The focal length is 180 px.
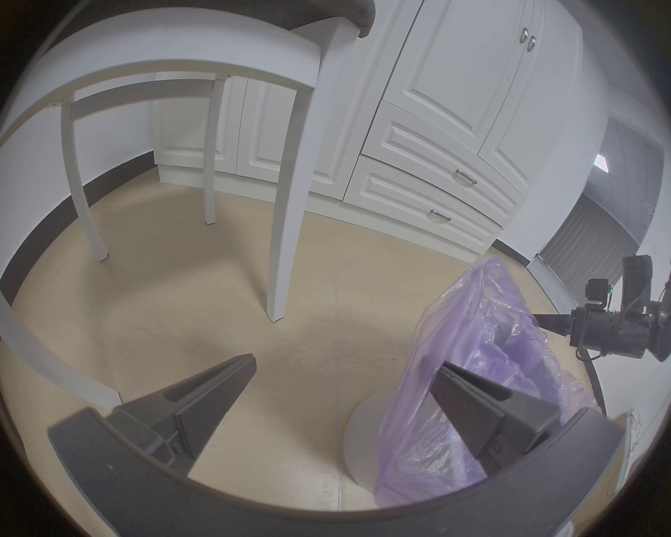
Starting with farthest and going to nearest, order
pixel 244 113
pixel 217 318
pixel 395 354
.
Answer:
1. pixel 244 113
2. pixel 395 354
3. pixel 217 318

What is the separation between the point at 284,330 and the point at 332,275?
7.85 inches

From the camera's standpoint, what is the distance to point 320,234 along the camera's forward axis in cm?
60.1

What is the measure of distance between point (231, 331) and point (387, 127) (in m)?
0.670

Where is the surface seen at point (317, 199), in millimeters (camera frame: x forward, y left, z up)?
(646, 68, 260)

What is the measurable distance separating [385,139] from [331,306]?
1.723 feet

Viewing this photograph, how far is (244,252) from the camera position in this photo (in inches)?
17.17

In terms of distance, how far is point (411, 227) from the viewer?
2.371 ft

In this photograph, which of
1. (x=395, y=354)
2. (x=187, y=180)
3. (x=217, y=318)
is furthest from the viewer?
(x=187, y=180)

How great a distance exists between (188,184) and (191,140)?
187 mm

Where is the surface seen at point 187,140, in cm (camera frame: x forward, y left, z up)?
(44.4, 52.7, 46.0)

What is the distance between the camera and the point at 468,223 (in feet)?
2.227

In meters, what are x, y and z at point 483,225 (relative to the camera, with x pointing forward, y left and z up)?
(0.678, -0.681, 0.199)

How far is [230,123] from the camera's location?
17.06 inches

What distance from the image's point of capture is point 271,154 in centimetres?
51.8

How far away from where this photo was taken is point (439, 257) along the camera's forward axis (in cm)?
77.1

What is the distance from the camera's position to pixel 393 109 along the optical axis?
41.7 cm

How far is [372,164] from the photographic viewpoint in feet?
1.784

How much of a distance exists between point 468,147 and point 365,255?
0.540 meters

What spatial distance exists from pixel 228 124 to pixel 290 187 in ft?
1.851

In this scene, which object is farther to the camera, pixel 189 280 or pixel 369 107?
pixel 369 107

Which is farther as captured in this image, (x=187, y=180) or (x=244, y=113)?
(x=187, y=180)
